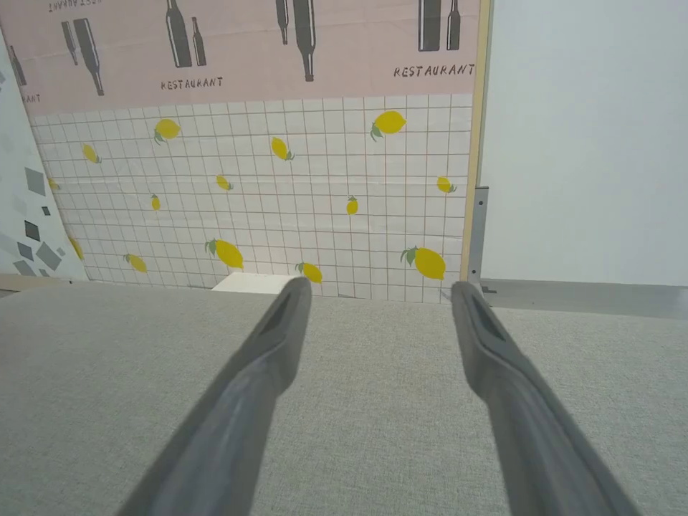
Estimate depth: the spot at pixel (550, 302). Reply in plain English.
The spot at pixel (550, 302) lies at roughly 105.9 centimeters from the camera.
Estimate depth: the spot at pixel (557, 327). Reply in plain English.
The spot at pixel (557, 327) lies at roughly 37.2 centimeters from the camera.
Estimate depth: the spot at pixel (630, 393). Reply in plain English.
The spot at pixel (630, 393) lies at roughly 27.6 centimeters from the camera.
